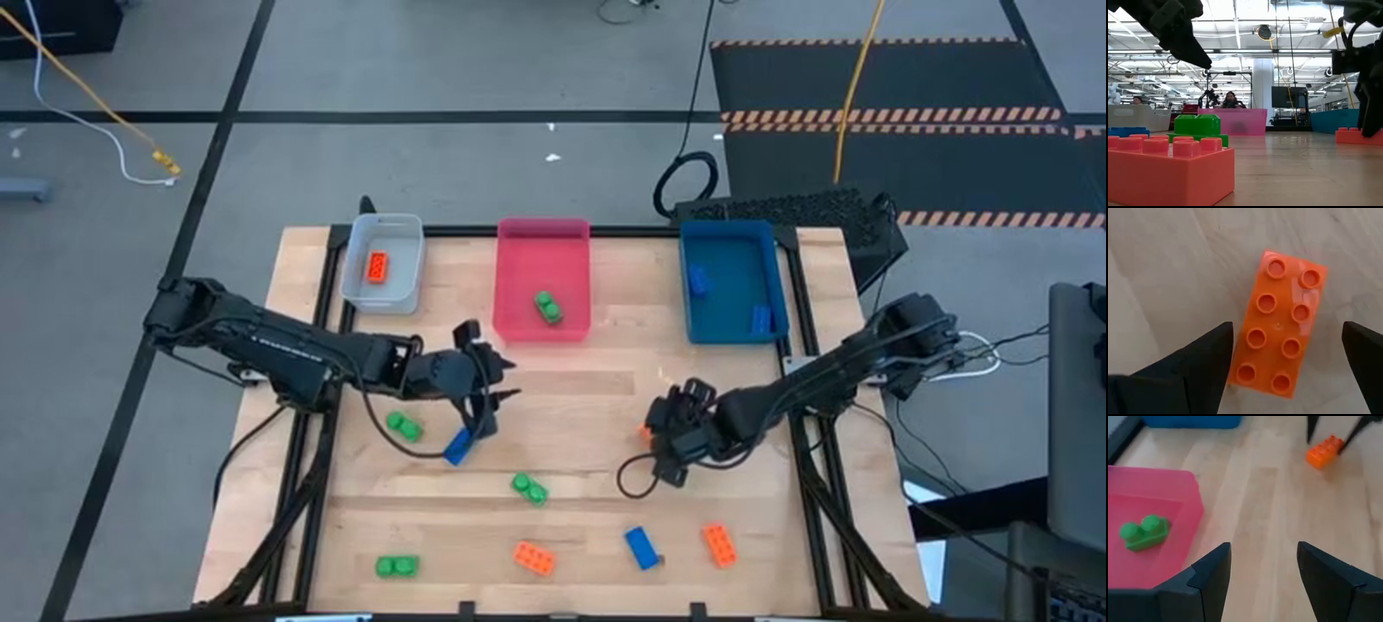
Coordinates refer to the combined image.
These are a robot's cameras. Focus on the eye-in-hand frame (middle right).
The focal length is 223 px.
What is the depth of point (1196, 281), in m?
0.11
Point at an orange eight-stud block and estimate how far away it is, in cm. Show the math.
Position in the image: (1283, 332)
Opposite edges: (1258, 390), (1295, 257)
Size in pixels = sqrt((1295 - 1258)**2 + (390 - 257)**2) = 138 px
Physical size ~ 5.9 cm
Distance from the camera = focal length * physical size / size in pixels = 223 * 5.9 / 138 = 9.5 cm
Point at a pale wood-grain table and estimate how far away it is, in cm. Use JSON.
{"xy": [1130, 250], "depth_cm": 11.3}
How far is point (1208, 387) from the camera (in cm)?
7.4
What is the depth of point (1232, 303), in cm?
11.4
